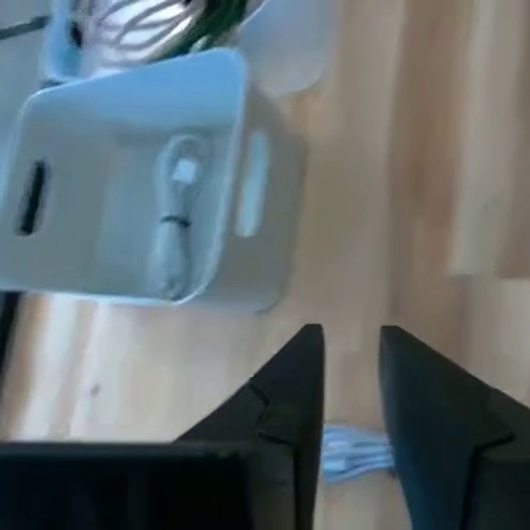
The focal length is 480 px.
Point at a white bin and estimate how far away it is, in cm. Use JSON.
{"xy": [99, 124], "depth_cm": 35.6}
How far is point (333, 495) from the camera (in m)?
0.26
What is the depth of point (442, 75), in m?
0.28
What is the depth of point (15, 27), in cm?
244.4
